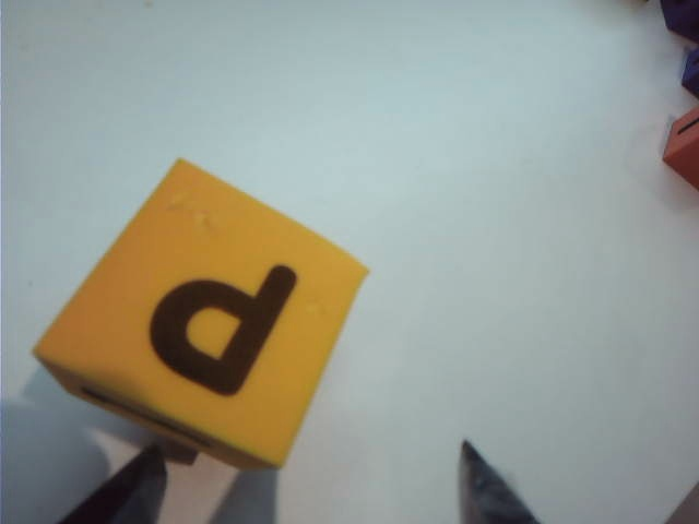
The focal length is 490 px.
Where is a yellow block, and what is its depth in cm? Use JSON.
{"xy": [200, 332], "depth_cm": 10.0}
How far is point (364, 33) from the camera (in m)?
0.305
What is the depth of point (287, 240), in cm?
11.5
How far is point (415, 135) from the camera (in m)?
0.288
